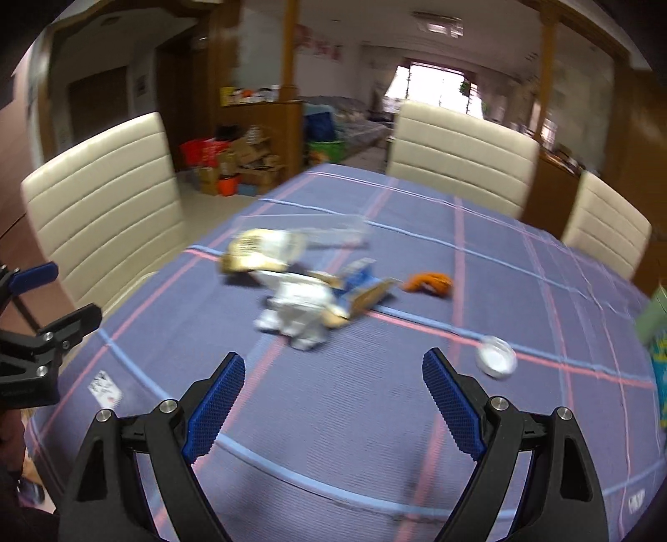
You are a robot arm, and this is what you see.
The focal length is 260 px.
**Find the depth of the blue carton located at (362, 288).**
232 mm.

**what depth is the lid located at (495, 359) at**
201 mm.

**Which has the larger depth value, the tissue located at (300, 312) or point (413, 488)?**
The tissue located at (300, 312).

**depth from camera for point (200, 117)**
1991 mm.

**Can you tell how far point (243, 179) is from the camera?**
2165 mm.

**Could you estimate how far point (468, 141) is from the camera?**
519 mm.

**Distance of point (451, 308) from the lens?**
254 mm.

